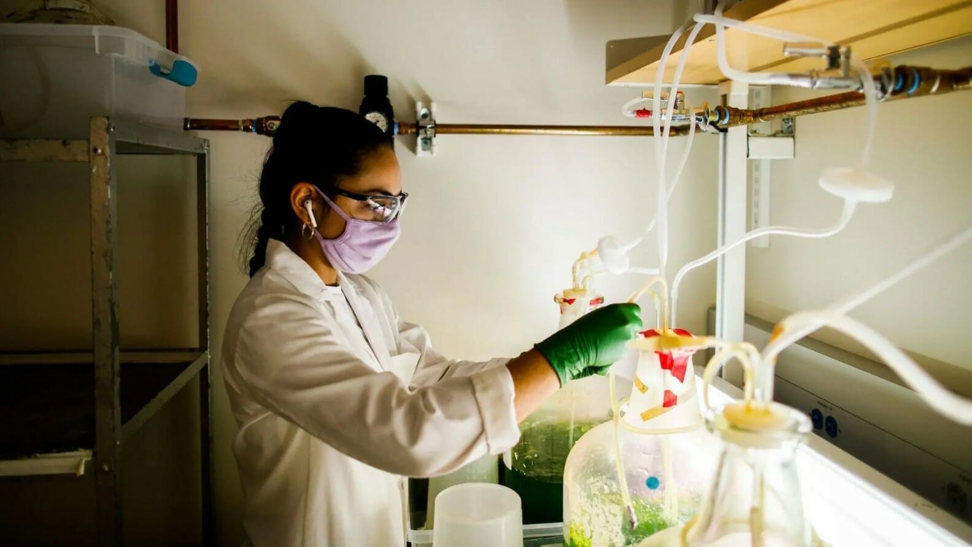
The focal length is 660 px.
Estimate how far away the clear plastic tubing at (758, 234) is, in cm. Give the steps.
Endpoints: (668, 308), (858, 201)
Physical size ~ 28.1 cm
Size in the image = sqrt((858 - 668)**2 + (308 - 201)**2) = 218 px
Distance = focal length * physical size / size in the image = 660 * 28.1 / 218 = 85.1 cm
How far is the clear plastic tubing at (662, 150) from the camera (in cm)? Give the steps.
Endpoints: (685, 24), (659, 274)
Physical size ~ 36.2 cm
Size in the image = sqrt((685 - 659)**2 + (274 - 24)**2) = 251 px
Distance = focal length * physical size / size in the image = 660 * 36.2 / 251 = 95.2 cm
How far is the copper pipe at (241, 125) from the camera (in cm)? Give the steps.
Endpoints: (183, 126), (278, 126)
Physical size ~ 22.7 cm
Size in the image = 278 - 183 = 95 px
Distance = focal length * physical size / size in the image = 660 * 22.7 / 95 = 157.7 cm
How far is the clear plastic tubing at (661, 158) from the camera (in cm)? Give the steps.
Endpoints: (643, 91), (642, 240)
Physical size ~ 23.3 cm
Size in the image = sqrt((643 - 642)**2 + (240 - 91)**2) = 149 px
Distance = focal length * physical size / size in the image = 660 * 23.3 / 149 = 103.2 cm
